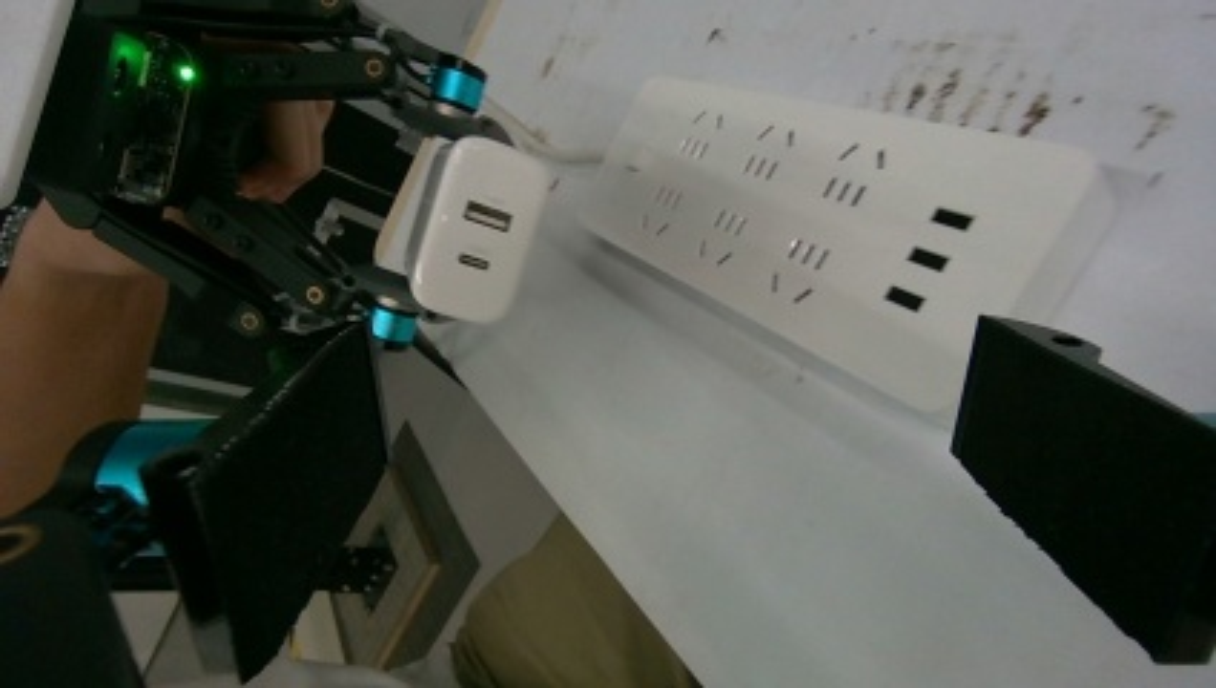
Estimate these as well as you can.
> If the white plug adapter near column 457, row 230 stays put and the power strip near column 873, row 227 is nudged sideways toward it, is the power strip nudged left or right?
left
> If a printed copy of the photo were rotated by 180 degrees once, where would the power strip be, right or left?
left
